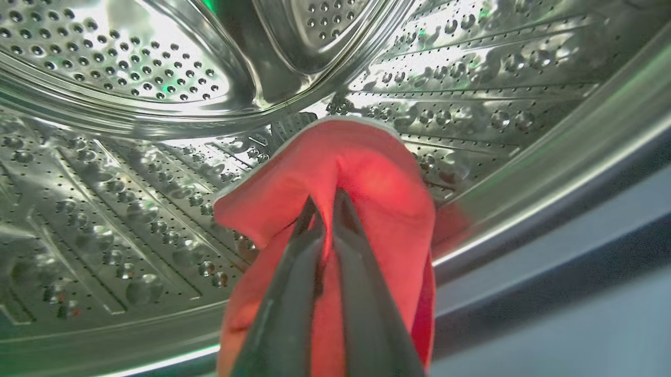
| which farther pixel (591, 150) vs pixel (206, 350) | pixel (206, 350) |
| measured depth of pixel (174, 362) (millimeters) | 120 |
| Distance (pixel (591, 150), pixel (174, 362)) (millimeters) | 201 |
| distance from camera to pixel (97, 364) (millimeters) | 110 |
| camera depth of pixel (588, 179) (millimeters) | 93 |
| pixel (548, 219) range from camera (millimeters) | 101 |
